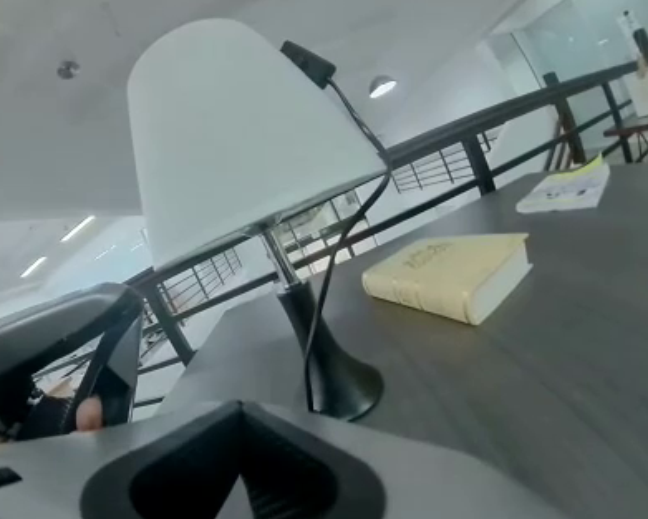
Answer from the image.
**Question:** Can you tell how far the spot at pixel [433, 266] is from the camera?
**Answer:** 39.5 cm

**Question:** Depth estimate for the spot at pixel [453, 299], please.
**Answer:** 30.9 cm

**Question:** By how much does the camera's distance to the spot at pixel [300, 365] exceed its distance to the spot at pixel [305, 425]?
**Answer:** 27.2 cm

